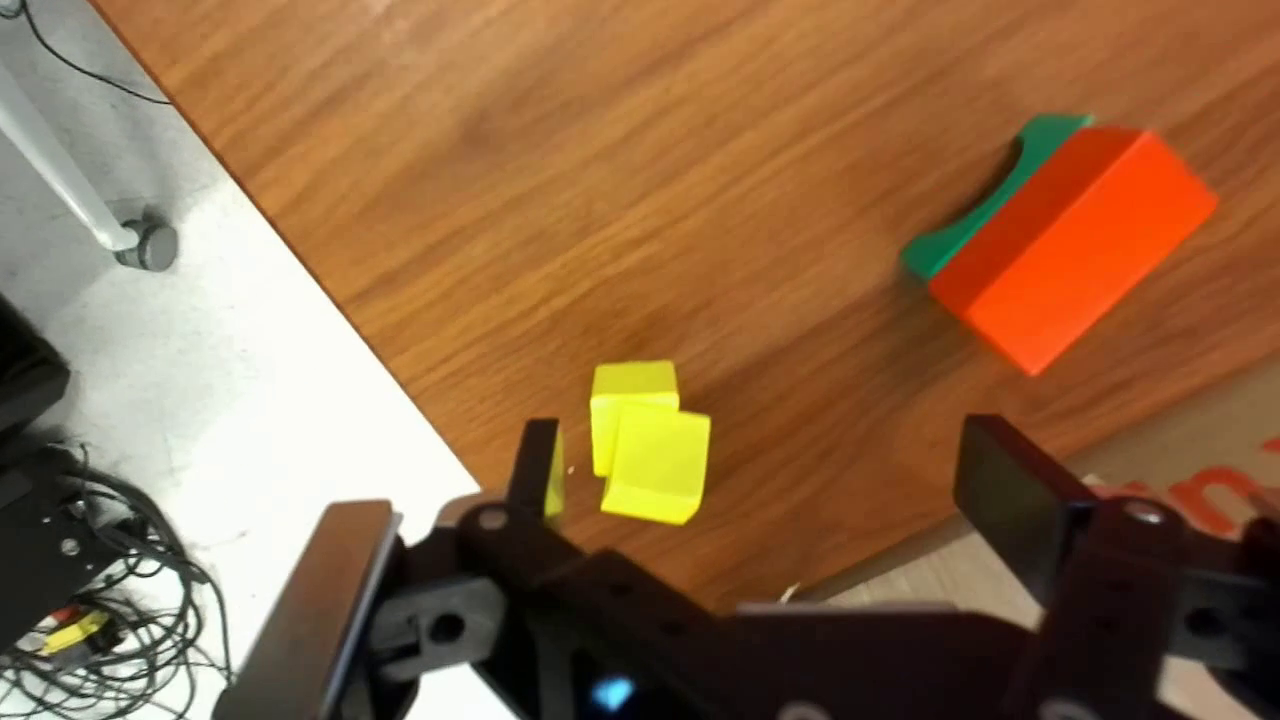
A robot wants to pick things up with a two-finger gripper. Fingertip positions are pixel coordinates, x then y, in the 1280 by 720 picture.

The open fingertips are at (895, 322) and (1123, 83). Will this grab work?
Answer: Yes

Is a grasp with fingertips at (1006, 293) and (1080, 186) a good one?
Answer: No

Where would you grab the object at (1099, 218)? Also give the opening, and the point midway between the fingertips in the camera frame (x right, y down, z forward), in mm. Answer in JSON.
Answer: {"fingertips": [[969, 357], [1106, 100]], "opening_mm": 77, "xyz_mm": [111, -35, 207]}

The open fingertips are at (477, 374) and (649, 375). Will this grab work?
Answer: No

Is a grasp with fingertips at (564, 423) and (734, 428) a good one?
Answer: Yes

